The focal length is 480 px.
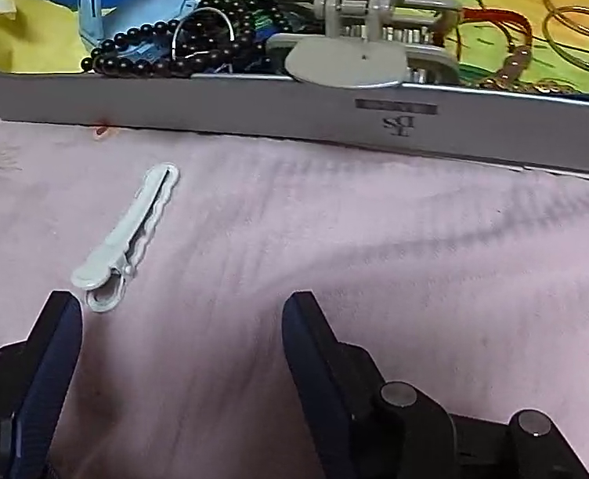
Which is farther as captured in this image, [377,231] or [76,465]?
[377,231]

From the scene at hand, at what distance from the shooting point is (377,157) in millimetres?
151

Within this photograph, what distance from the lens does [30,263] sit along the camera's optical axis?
142 millimetres

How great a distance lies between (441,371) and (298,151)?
0.083 metres

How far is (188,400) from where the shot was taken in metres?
0.114

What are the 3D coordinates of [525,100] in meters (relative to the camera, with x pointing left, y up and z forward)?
(-0.063, 0.034, 0.114)

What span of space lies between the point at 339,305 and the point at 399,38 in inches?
2.86

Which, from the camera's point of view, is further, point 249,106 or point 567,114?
point 249,106

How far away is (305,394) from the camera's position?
0.102 metres

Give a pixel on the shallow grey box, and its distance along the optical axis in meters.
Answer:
(386, 123), 0.137 meters

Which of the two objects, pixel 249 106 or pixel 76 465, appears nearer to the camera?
pixel 76 465

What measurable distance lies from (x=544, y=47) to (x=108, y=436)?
0.201 meters

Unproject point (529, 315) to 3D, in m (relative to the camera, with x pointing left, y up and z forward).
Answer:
(-0.062, -0.021, 0.115)

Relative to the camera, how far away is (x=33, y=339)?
89 millimetres

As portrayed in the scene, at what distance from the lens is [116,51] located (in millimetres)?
167

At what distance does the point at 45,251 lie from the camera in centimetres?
14.4

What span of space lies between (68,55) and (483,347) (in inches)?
8.46

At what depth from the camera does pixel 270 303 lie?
127mm
